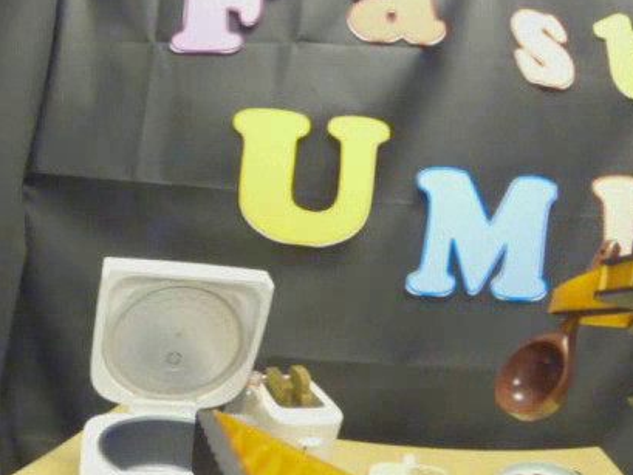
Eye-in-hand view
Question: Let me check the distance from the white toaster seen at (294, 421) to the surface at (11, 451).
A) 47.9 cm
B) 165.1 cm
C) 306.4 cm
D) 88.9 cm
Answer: D

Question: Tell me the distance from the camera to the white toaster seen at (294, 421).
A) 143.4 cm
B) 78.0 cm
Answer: B

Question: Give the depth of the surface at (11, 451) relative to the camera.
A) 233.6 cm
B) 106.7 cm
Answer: B

